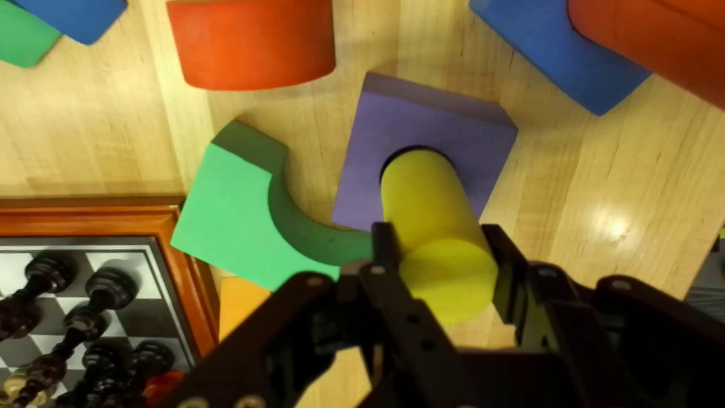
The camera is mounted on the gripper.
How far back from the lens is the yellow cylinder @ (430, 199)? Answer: 162 millimeters
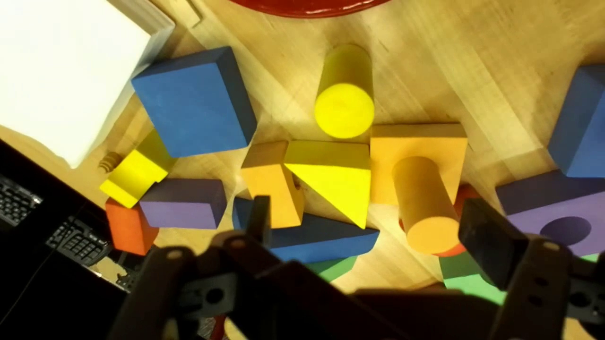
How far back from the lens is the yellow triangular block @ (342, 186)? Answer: 300 millimeters
